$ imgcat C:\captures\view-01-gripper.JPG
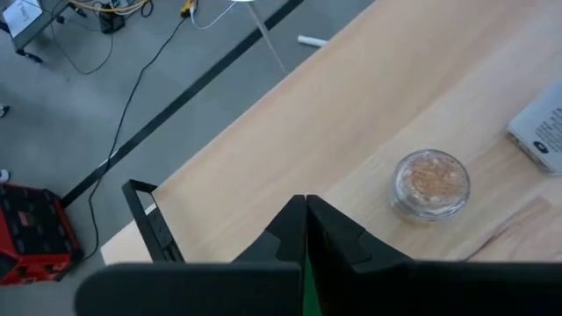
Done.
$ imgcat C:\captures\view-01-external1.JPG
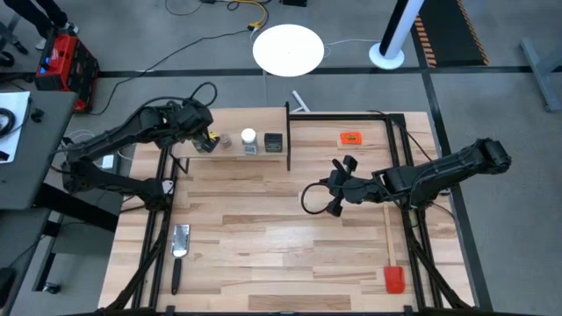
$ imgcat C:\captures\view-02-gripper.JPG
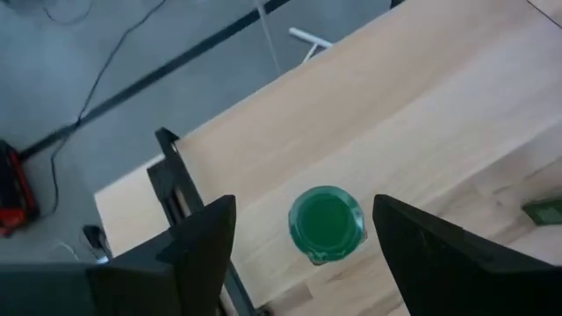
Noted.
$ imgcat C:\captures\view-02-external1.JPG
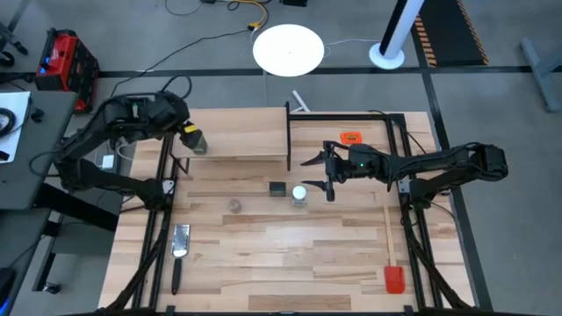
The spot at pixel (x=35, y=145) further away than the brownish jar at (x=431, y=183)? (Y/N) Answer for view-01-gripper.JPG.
Y
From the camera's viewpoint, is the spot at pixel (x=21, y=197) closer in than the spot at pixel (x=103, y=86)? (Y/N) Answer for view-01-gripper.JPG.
Y
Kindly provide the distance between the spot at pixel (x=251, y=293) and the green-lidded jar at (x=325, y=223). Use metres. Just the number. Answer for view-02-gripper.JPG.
0.14
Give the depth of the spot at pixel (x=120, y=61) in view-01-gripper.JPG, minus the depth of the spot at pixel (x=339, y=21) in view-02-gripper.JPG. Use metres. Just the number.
0.40
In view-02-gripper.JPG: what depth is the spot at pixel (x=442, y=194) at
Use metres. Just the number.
0.26
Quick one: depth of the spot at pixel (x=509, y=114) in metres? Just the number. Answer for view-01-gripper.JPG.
0.20
